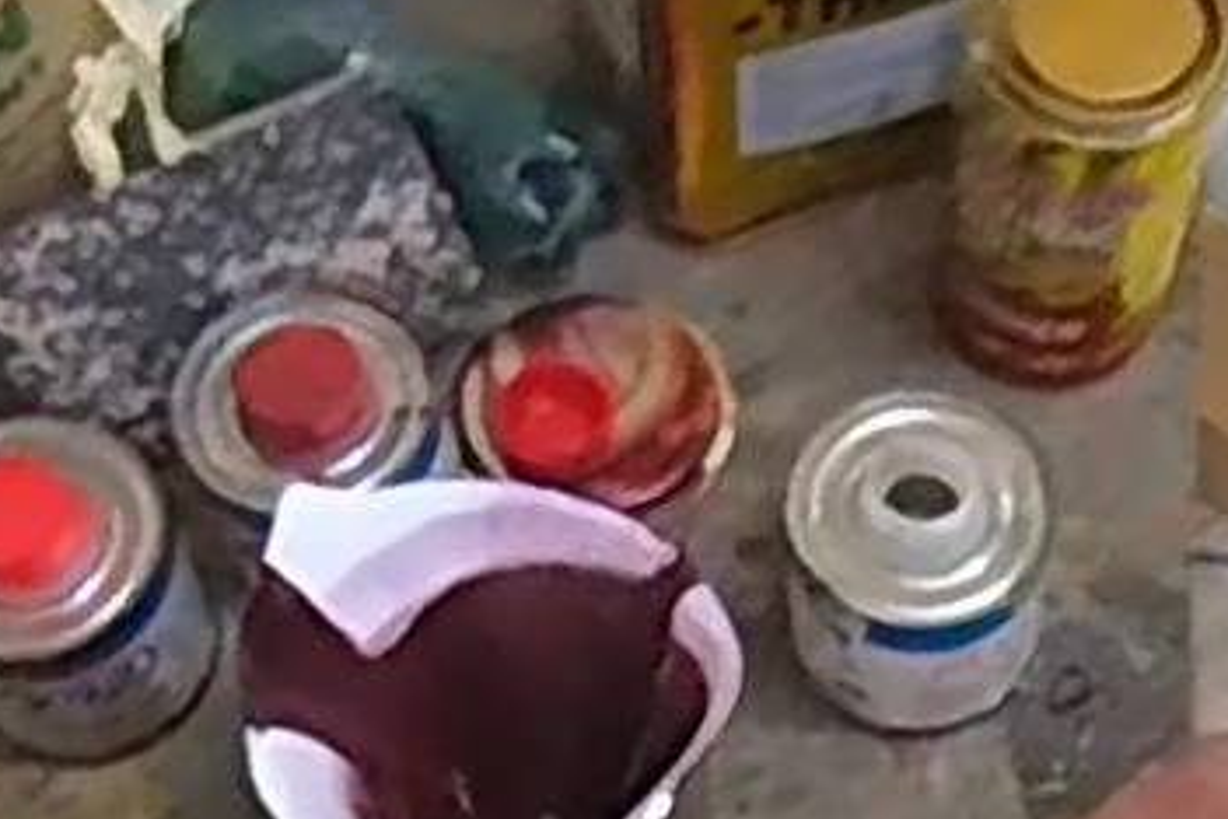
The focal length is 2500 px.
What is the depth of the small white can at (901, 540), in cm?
70.3
